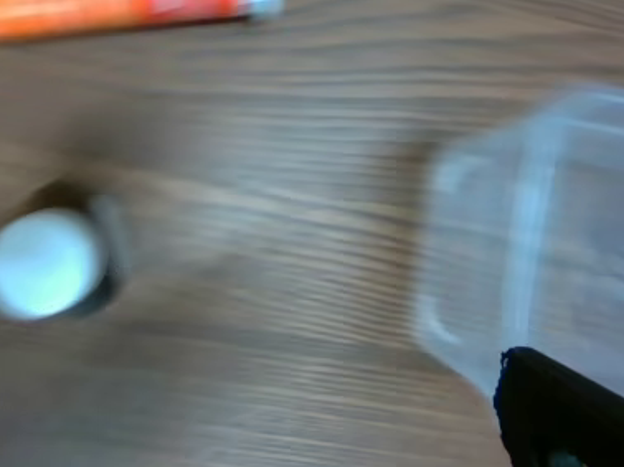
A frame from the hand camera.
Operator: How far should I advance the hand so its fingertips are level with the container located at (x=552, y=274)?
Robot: About 16.8 centimetres, forward only.
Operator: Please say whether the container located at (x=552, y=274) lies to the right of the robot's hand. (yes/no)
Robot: Yes.
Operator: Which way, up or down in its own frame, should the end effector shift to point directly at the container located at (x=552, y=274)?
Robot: It's down.
